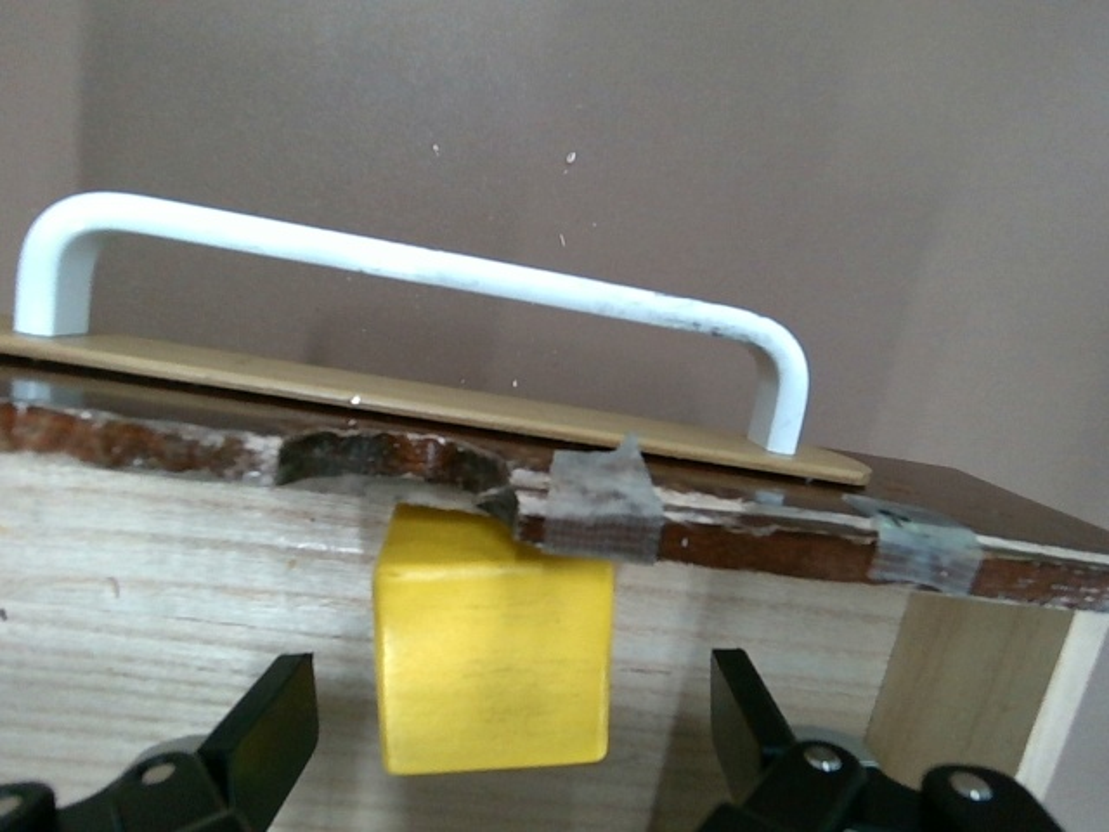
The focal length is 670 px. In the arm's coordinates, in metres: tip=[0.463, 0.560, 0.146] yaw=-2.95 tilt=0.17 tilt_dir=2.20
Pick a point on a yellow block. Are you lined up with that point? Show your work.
Yellow block: pixel (492, 637)
Going straight down, the gripper lands at: (514, 662)
Gap right in the image ≈ -0.004 m
Gap up in the image ≈ 0.027 m
Image right, in the arm's axes = (cos(yaw), sin(yaw)) = (cos(-2.95), sin(-2.95)) = (-0.982, -0.190)
Image up, in the arm's axes = (-sin(yaw), cos(yaw)) = (0.190, -0.982)
Move = gap right × image right + gap up × image up = -0.004 × (-0.982, -0.190) + 0.027 × (0.190, -0.982) = (0.009, -0.026) m
Goal = tip + move = (0.463, 0.560) + (0.009, -0.026) = (0.472, 0.534) m
Distance to move = √(0.009² + (-0.026)²) = 0.028 m
Lined up (within 0.02 m)? 0.028 ≥ 0.02, so no
